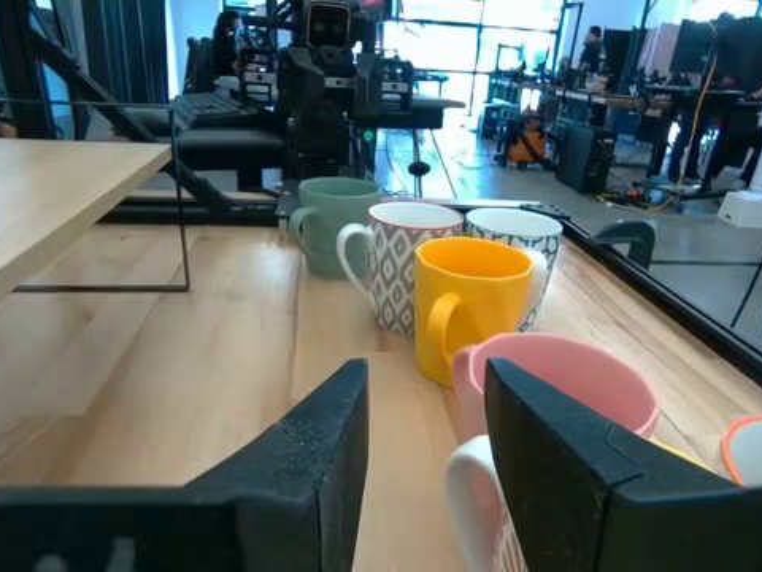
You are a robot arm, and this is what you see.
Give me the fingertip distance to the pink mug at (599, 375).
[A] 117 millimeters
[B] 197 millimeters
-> B
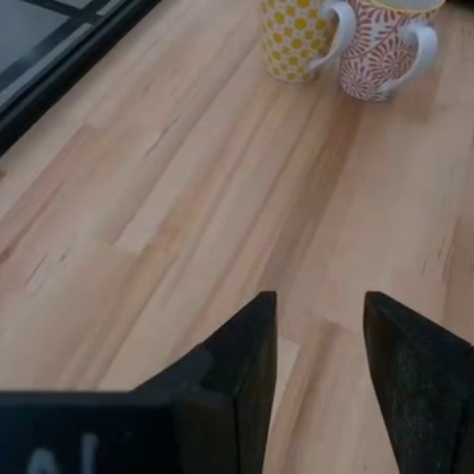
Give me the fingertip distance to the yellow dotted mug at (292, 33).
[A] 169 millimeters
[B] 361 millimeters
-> B
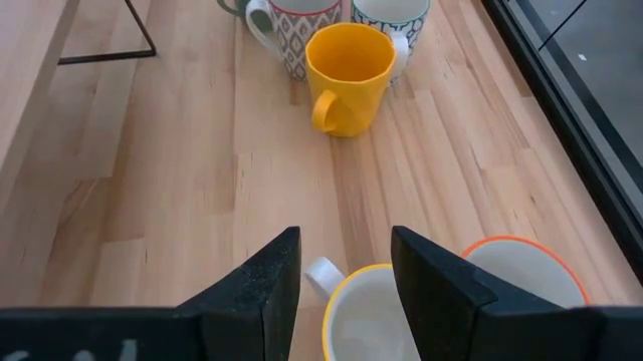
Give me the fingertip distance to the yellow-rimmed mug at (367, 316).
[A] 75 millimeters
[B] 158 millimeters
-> B
